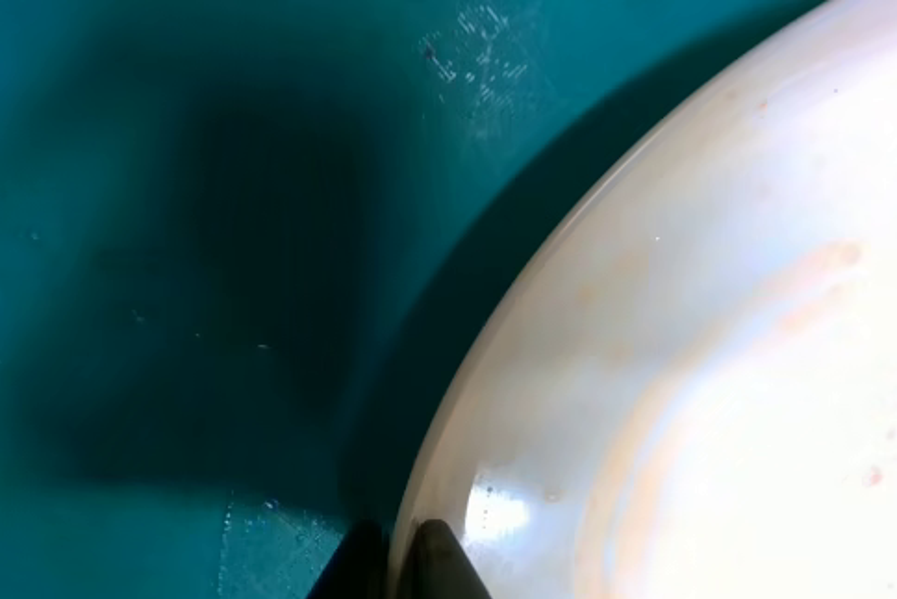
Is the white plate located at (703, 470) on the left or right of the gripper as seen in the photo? Right.
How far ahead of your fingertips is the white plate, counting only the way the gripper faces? 1.0 cm.
